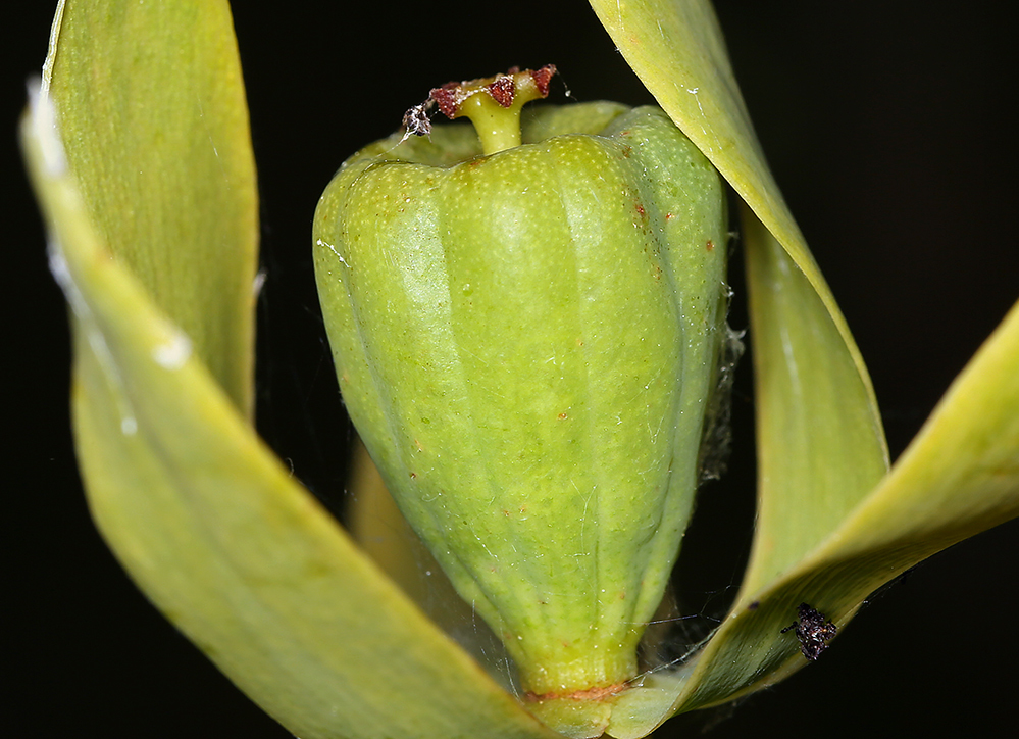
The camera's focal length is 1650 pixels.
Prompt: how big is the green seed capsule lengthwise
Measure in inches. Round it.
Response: Around 1in, longest side.

